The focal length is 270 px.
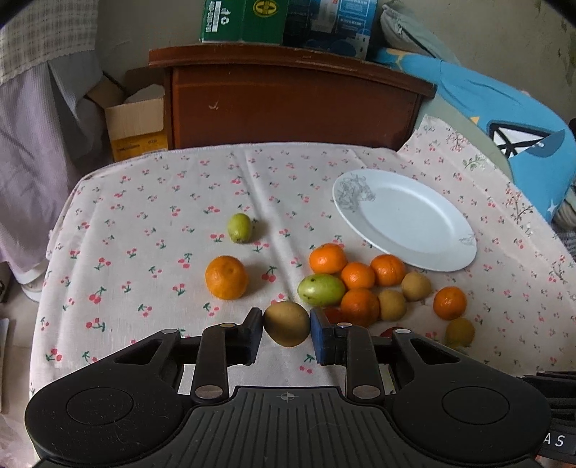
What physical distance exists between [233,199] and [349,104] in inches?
10.76

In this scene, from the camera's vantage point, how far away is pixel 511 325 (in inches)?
8.53

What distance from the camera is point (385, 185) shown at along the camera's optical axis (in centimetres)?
37.7

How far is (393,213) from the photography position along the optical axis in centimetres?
33.0

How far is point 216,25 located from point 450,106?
1.370ft

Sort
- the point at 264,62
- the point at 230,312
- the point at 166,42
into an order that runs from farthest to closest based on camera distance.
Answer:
the point at 166,42 → the point at 264,62 → the point at 230,312

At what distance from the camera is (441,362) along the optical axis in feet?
0.244

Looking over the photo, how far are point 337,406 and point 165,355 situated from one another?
2.15 inches

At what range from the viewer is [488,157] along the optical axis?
1.079 ft

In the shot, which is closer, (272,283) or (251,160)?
(272,283)

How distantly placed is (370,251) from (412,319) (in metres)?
0.088

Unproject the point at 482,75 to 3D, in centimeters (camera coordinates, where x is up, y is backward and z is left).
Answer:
(30.0, -30.1, -33.7)

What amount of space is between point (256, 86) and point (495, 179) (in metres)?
0.399

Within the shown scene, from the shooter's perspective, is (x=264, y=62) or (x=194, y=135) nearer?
(x=264, y=62)

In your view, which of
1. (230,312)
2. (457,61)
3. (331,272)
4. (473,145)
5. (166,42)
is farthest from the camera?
(166,42)

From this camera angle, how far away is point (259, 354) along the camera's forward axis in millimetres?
181

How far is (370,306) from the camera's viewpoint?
19.5 centimetres

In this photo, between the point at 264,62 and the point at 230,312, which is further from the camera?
the point at 264,62

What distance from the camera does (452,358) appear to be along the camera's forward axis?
7.2cm

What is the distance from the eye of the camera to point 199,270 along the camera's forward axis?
0.228 m

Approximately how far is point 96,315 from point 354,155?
441 mm

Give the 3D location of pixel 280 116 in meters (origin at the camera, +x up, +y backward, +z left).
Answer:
(0.214, -0.397, 0.013)

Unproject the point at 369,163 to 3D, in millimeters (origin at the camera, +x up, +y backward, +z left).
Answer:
(147, -434, -139)
